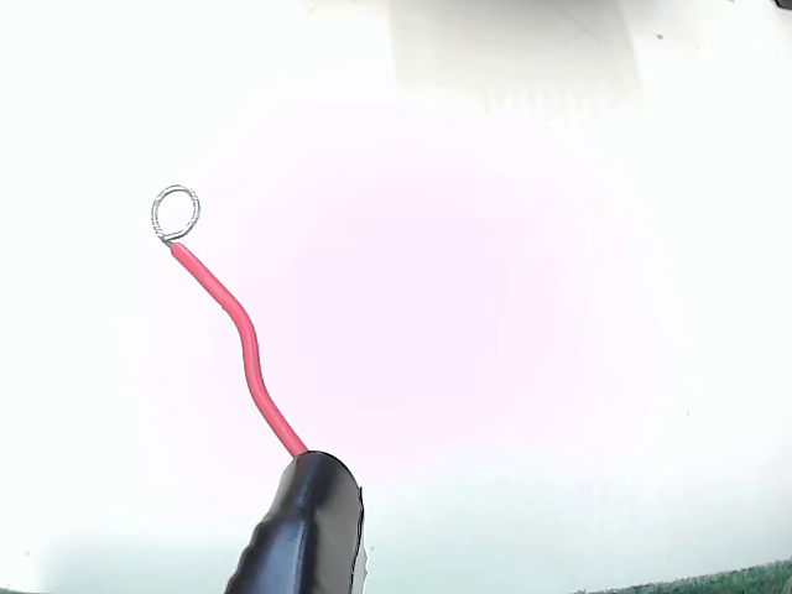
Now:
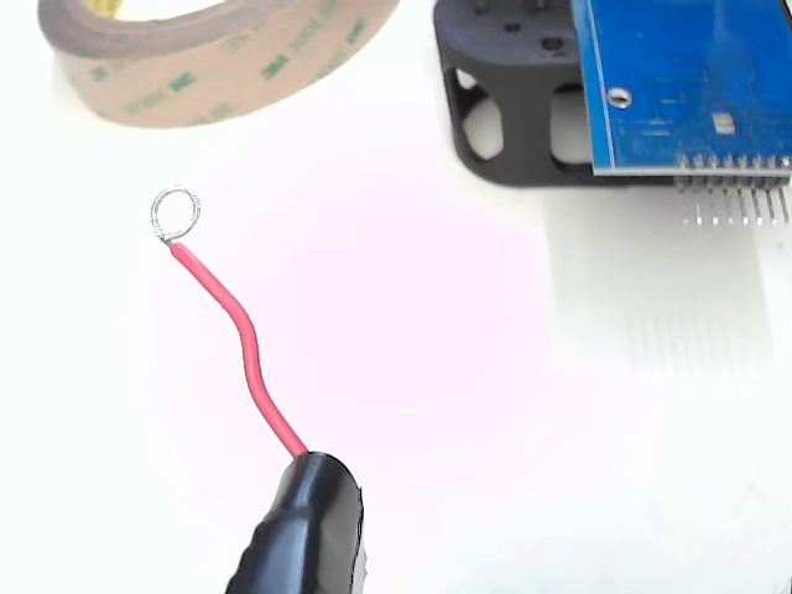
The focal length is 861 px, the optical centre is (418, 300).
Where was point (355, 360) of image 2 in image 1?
[167, 176]
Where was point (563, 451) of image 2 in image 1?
[395, 255]
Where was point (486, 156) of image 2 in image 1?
out of view
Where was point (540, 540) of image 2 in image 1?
[371, 356]
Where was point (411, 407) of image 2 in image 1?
[224, 219]
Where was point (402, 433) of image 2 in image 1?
[215, 247]
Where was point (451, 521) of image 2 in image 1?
[268, 339]
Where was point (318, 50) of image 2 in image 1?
out of view
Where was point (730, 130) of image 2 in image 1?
out of view
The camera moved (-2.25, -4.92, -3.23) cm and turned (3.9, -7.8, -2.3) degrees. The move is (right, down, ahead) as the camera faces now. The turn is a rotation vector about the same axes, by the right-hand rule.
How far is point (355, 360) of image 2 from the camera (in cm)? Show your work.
Same point in image 1: (167, 176)
Lens distortion: too large to triangulate
Depth: about 32.6 cm
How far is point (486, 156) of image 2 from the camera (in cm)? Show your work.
Same point in image 1: out of view, so can't triangulate
Depth: about 35.9 cm
